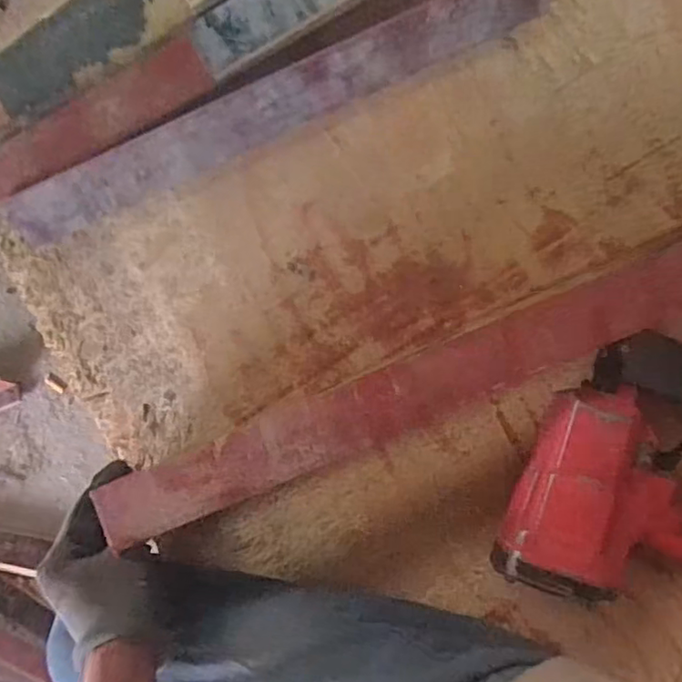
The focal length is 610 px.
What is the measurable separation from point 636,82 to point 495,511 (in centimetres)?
39.8

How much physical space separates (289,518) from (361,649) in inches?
5.35

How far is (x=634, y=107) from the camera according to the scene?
1.719 feet

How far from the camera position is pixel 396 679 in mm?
422

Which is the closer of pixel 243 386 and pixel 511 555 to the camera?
pixel 511 555

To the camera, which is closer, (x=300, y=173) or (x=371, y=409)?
(x=371, y=409)

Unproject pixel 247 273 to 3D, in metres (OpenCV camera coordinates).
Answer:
(-0.086, -0.062, 0.567)

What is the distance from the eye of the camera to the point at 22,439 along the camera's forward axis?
1.33 metres

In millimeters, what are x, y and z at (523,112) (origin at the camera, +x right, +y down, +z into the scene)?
(163, -204, 535)

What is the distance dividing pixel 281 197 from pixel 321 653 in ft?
1.25

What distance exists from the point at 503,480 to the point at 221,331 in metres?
0.28

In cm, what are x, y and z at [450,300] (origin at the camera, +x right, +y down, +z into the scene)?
(9.7, -3.6, 53.1)

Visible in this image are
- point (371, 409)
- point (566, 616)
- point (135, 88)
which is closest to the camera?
point (371, 409)

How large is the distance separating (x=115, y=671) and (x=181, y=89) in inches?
18.58

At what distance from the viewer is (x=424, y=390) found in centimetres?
43.3

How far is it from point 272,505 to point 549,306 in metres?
0.30

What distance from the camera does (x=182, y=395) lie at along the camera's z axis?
57.2 cm

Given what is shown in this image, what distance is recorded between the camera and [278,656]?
0.45 meters

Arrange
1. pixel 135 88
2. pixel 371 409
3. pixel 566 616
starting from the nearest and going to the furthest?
pixel 371 409, pixel 566 616, pixel 135 88

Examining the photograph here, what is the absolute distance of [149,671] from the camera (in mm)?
405

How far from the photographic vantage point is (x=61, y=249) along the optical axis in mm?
603

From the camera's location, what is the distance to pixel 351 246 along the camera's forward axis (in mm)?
553

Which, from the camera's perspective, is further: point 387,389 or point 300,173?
point 300,173
